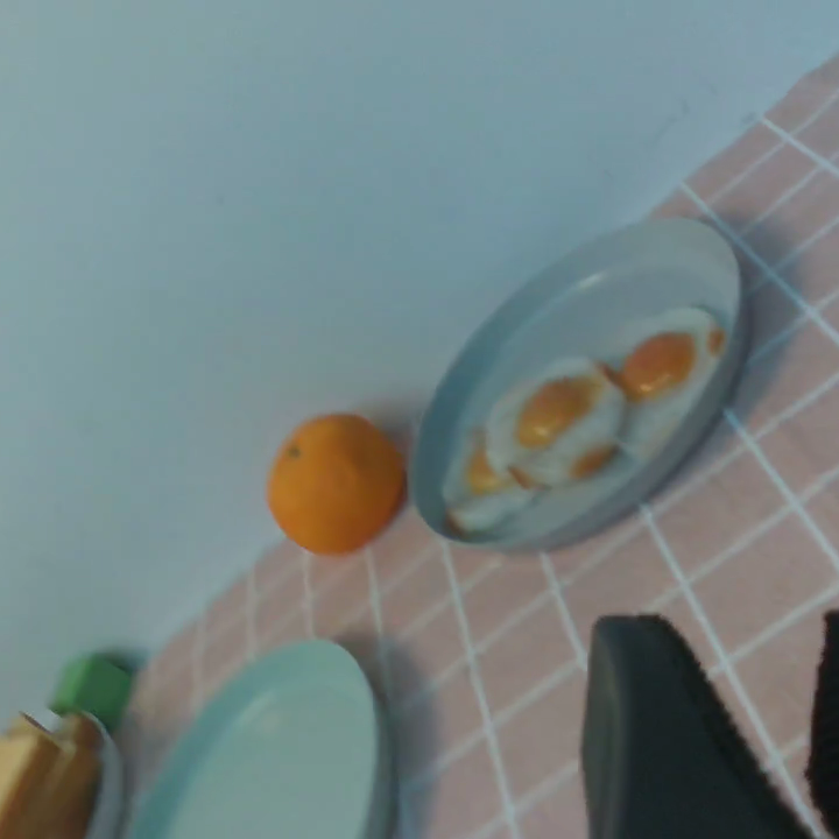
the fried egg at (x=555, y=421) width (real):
7 centimetres
